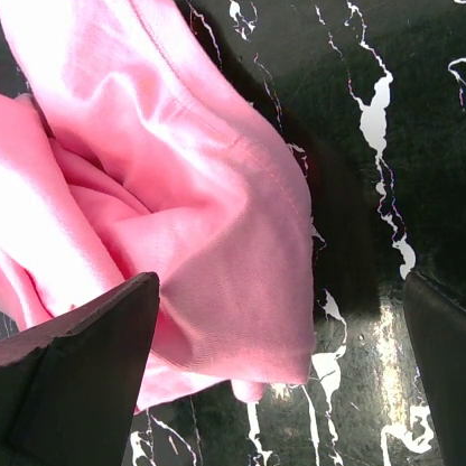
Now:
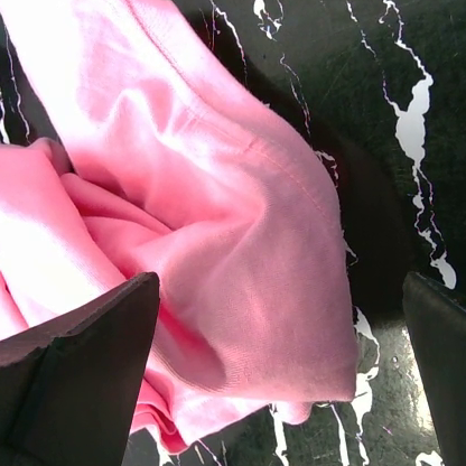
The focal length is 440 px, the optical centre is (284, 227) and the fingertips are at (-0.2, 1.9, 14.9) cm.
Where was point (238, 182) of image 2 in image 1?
[221, 175]
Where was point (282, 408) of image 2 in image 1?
[240, 387]
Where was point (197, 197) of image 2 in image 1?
[178, 184]
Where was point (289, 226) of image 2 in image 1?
[265, 221]
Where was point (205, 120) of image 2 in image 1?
[192, 113]
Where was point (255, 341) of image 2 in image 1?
[223, 323]
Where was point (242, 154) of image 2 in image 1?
[227, 149]
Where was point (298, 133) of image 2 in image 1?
[275, 130]
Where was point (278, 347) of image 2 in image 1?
[243, 331]
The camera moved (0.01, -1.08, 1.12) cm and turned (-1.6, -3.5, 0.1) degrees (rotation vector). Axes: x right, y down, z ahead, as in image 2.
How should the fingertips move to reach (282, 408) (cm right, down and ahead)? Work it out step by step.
Same point in image 1: (240, 387)
Lens distortion: small
Corrected for the turn = (240, 387) rotated by (1.6, 3.5, -0.1) degrees = (268, 373)
Shift in y = 373 - 408 = -35 px
Pixels from centre = 373 - 227 = 146 px
Depth = (focal length * move down - pixels from centre * move ahead) / shift = (440 * (-1.08) - 146 * 1.12) / (-35) = (-475.2 - 163.52) / (-35) = -638.72 / (-35) = 18.2 cm
Right of the camera = (x - centre x) * depth / focal length = (282 - 284) * 18.2 / 440 = -0.1 cm
Down from the camera = (y - centre y) * depth / focal length = (408 - 227) * 18.2 / 440 = 7.5 cm
Offset = (right, down, depth) - fingertips = (-0.1, 7.5, 18.2) - (-0.2, 1.9, 14.9) = (0.1, 5.6, 3.3) cm
Is that point where the fingertips would close? no
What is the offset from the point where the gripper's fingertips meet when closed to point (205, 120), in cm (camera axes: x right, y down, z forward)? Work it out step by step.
Same point in image 1: (192, 113)
Lens distortion: small
Corrected for the turn = (192, 113) rotated by (1.6, 3.5, -0.1) degrees = (219, 101)
Shift in y = 101 - 120 = -19 px
Pixels from centre = 101 - 227 = -126 px
Depth = (focal length * move down - pixels from centre * move ahead) / shift = (440 * (-1.08) - (-126) * 1.12) / (-19) = (-475.2 - (-141.12)) / (-19) = -334.08 / (-19) = 17.6 cm
Right of the camera = (x - centre x) * depth / focal length = (205 - 284) * 17.6 / 440 = -3.2 cm
Down from the camera = (y - centre y) * depth / focal length = (120 - 227) * 17.6 / 440 = -4.3 cm
Offset = (right, down, depth) - fingertips = (-3.2, -4.3, 17.6) - (-0.2, 1.9, 14.9) = (-3.0, -6.2, 2.7) cm
Is that point where the fingertips would close? no
